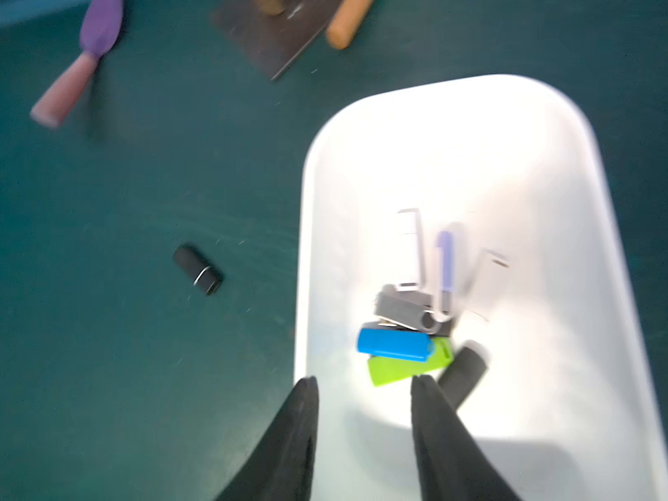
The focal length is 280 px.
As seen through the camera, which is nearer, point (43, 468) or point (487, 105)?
point (487, 105)

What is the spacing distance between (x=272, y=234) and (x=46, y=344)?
265mm

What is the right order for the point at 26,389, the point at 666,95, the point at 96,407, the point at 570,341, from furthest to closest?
the point at 26,389
the point at 96,407
the point at 666,95
the point at 570,341

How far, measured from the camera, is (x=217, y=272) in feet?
0.90

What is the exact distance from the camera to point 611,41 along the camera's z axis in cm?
20.7

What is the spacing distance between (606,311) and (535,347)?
5.8 centimetres

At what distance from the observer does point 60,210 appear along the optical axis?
358mm

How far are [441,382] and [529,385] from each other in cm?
5.7

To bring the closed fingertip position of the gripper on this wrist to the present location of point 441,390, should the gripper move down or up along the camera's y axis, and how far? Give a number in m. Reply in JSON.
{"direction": "down", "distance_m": 0.042}

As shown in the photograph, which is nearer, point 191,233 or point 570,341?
point 570,341

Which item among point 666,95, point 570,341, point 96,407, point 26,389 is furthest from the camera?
point 26,389

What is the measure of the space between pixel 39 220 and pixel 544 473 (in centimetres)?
54.4

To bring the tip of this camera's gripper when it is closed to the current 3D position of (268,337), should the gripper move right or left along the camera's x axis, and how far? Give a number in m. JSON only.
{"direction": "left", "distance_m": 0.063}

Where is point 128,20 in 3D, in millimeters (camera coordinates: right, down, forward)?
(-287, -301, 408)

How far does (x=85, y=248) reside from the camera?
332mm

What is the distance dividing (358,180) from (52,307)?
35.1cm

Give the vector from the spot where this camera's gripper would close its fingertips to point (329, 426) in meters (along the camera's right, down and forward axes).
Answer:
(-0.010, 0.054, 0.082)

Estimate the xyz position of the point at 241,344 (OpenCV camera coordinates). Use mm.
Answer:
(-79, 75, 252)

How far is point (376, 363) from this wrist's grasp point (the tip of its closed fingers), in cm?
11.5

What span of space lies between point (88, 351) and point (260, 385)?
19.1 cm

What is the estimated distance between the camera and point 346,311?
0.718 feet

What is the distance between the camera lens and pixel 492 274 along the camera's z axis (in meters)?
0.20

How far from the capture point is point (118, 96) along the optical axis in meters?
0.38

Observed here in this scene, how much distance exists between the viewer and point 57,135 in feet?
1.29

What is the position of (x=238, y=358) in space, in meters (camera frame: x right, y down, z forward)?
(-0.081, 0.085, 0.250)

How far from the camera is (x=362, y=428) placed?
0.668 feet
